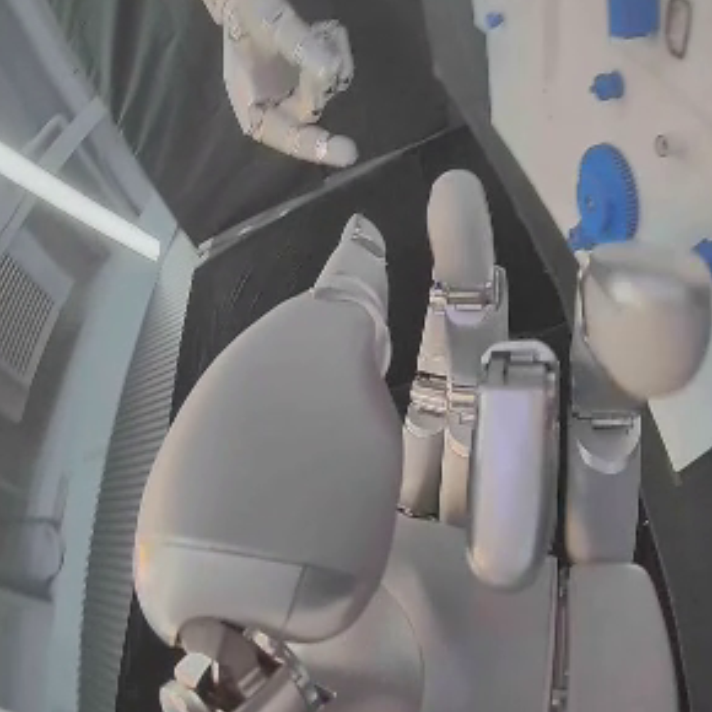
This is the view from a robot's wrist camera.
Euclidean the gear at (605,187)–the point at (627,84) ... 60 millimeters.
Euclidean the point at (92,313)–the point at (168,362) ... 1003 millimeters.
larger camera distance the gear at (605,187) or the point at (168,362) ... The point at (168,362).
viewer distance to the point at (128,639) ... 742 millimeters.
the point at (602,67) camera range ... 140 millimeters.
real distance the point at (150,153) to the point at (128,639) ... 1295 millimeters.
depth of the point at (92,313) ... 1639 millimeters.
